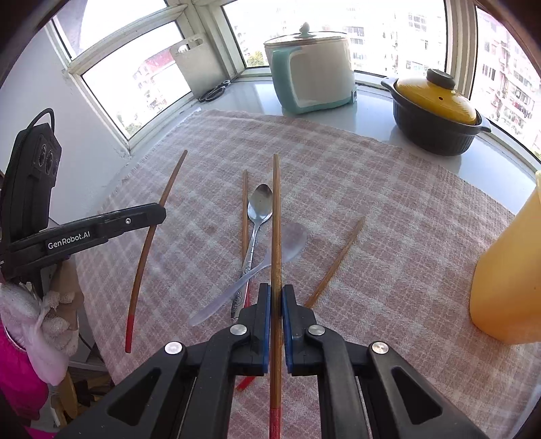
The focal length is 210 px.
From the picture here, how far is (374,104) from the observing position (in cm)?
32.8

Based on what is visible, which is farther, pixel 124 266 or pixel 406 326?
pixel 124 266

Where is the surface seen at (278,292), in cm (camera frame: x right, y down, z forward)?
(0.4, 3.3, 11.7)

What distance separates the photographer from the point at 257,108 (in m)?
0.41

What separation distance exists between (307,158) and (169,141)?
1.225 feet

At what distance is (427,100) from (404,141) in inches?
3.50

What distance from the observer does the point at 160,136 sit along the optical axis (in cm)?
49.1

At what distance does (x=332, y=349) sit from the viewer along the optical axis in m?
0.07

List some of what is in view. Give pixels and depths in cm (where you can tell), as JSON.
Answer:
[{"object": "metal spoon", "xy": [259, 205], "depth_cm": 25.2}, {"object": "clear plastic spoon", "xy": [290, 243]}]

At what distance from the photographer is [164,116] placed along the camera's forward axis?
1.740ft

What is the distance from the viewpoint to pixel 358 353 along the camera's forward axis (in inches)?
2.66

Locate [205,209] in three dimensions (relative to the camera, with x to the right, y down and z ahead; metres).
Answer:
(-0.094, -0.037, 0.283)

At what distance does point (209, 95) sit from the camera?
1.779 ft

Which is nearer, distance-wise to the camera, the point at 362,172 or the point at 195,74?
the point at 362,172

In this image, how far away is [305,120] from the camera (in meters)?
0.33

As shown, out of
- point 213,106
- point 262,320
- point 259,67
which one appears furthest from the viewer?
point 259,67

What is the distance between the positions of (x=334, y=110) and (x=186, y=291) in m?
0.40

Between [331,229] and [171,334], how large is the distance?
0.22 metres
